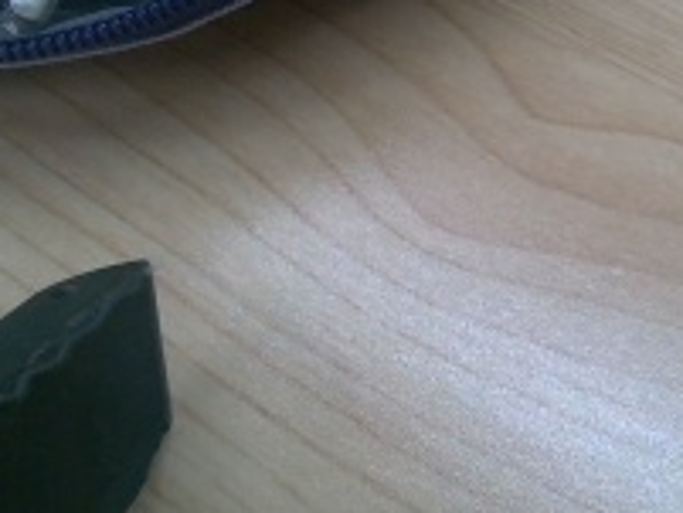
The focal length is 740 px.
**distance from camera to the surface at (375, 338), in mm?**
Around 101 mm

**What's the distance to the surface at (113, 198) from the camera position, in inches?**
Around 4.6 in

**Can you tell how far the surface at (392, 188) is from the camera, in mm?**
Around 111 mm

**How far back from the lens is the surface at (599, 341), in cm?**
Around 9.6 cm

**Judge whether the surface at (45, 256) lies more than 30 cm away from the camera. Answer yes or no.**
No

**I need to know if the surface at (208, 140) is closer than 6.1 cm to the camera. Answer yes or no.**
No

